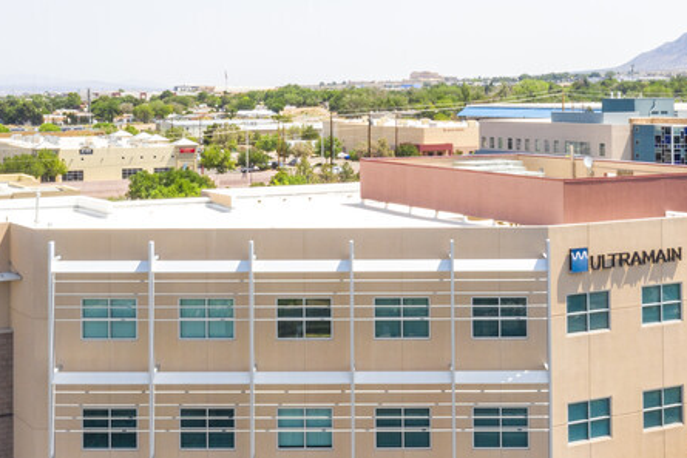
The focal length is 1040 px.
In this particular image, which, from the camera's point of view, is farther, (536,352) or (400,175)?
(400,175)

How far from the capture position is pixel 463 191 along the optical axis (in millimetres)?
37081

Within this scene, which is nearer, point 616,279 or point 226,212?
point 616,279

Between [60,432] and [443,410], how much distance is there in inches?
433

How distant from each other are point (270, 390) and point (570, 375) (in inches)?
342

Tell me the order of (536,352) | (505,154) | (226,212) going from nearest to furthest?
(536,352), (226,212), (505,154)

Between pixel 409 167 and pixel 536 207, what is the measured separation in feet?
27.5

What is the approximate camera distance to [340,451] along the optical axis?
1185 inches

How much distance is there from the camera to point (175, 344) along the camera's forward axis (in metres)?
30.2

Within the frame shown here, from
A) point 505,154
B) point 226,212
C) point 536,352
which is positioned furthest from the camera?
point 505,154

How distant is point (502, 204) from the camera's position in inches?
1363

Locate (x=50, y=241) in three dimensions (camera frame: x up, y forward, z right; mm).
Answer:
(-347, 30253, -8464)

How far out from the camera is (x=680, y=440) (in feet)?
106

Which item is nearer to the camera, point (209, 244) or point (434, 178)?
point (209, 244)

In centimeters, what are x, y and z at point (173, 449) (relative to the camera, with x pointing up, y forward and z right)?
(-632, 3026, -486)

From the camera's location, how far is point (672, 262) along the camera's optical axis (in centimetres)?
3215

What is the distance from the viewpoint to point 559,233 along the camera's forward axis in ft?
98.5

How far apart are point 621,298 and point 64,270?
53.8 ft

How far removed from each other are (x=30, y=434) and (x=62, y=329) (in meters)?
3.60

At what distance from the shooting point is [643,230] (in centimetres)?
3150

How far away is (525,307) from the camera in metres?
30.0

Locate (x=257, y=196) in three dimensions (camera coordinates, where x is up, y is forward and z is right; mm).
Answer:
(1371, 43759, -3627)

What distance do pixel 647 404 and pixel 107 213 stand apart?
19150mm
